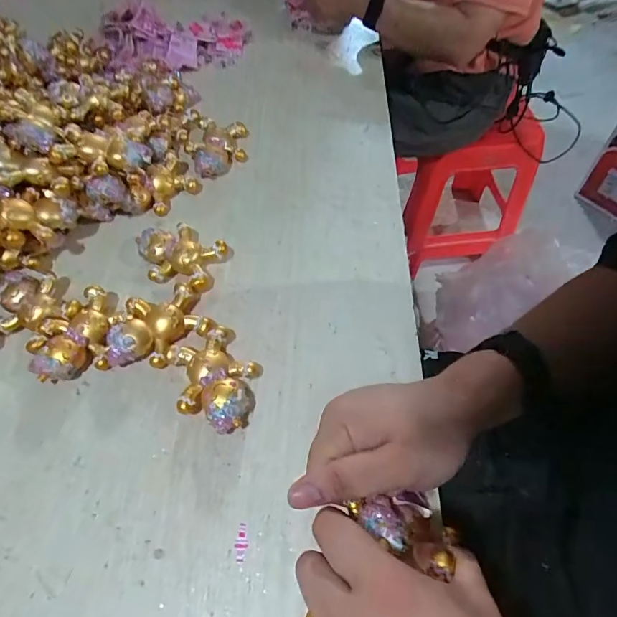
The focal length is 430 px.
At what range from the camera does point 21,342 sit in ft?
1.579

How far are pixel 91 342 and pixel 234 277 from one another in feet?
0.582

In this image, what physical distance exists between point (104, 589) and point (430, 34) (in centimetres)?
82.0

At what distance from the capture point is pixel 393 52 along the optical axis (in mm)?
739

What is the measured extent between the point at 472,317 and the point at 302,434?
561 millimetres

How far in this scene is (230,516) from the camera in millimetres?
398

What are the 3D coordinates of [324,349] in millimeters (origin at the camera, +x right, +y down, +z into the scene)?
(18, 45, 480)

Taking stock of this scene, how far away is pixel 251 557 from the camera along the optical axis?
1.246ft

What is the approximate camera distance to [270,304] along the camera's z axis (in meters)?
0.512

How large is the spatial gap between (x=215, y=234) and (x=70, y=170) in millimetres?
198

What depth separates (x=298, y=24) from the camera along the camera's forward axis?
750 mm

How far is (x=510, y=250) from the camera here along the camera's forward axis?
1.026 metres

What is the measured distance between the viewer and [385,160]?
625 millimetres

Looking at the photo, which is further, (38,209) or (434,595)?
(38,209)

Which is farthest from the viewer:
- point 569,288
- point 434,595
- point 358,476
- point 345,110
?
point 345,110

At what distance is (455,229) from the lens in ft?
5.068

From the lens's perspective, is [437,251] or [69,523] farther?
[437,251]

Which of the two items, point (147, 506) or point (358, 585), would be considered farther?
point (147, 506)

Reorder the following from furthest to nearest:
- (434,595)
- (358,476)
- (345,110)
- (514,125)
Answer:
(514,125), (345,110), (358,476), (434,595)

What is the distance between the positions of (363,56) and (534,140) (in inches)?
21.59

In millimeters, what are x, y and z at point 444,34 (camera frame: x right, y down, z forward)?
(215, -432, 676)

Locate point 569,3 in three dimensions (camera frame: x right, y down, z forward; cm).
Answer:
(111.0, -129.6, 182.2)

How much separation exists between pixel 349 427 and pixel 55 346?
353 mm
